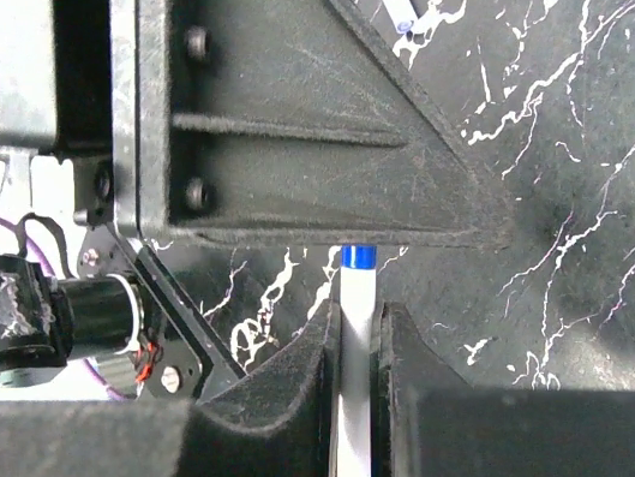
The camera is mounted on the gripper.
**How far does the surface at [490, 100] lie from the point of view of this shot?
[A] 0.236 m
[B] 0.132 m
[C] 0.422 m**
A

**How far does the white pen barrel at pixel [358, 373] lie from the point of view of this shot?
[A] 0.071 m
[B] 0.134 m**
B

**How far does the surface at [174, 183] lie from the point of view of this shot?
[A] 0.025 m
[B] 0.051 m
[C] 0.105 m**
C

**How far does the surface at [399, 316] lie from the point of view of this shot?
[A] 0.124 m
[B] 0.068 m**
A

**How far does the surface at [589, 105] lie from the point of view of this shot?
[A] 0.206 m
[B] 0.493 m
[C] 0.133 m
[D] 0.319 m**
A

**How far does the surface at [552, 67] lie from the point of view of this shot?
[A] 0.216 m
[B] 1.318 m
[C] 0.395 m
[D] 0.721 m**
A

